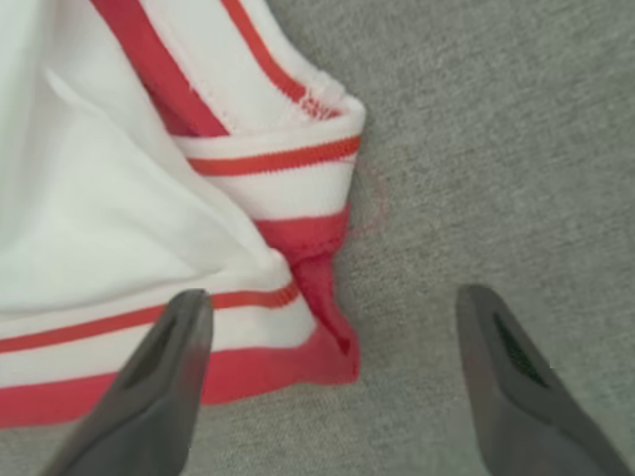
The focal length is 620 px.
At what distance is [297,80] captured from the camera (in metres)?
0.123

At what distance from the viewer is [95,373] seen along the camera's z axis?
5.72 inches

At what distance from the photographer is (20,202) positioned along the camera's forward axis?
13.2 centimetres

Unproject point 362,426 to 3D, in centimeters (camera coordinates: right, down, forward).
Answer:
(1.0, 4.3, 14.1)

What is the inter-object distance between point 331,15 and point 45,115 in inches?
2.43

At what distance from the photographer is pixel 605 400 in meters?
0.122

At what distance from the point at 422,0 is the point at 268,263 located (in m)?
0.058

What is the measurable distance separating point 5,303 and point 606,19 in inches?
5.34

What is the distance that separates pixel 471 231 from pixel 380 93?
0.106ft

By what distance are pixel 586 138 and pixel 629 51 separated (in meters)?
0.016

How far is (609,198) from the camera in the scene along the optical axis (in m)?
0.112

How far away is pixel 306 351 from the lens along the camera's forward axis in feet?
0.424

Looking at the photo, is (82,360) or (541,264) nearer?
(541,264)

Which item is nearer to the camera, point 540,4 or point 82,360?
point 540,4

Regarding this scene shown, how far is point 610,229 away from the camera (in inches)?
4.47

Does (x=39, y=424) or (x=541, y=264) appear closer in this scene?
(x=541, y=264)

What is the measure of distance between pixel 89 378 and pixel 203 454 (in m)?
0.035

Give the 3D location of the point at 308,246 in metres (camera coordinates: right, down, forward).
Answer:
(-0.002, 0.002, 0.128)

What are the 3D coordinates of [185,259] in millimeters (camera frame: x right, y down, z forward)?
(-27, 5, 127)

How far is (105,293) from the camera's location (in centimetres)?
13.5

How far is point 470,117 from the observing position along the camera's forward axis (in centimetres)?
11.8
